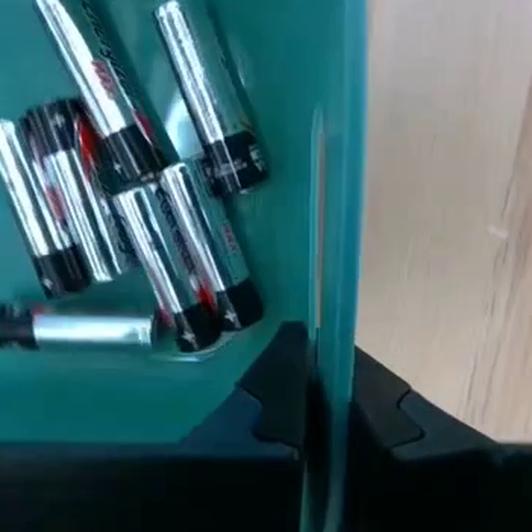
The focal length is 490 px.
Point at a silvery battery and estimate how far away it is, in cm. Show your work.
Position in the image: (196, 206)
Endpoints: (180, 165), (245, 326)
Size in pixels = √((245 − 180)² + (326 − 165)²) = 174 px
Real size ≈ 4.5 cm
Distance from the camera = focal length × real size ÷ size in pixels = 490 × 4.5 ÷ 174 = 12.7 cm
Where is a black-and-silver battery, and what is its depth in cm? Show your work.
Position in the image: (182, 18)
Endpoints: (186, 103), (234, 87)
Size in pixels = √((234 − 186)² + (103 − 87)²) = 51 px
Real size ≈ 1.2 cm
Distance from the camera = focal length × real size ÷ size in pixels = 490 × 1.2 ÷ 51 = 11.5 cm
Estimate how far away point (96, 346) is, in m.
0.14
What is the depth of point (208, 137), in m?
0.12
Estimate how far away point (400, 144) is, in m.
0.13
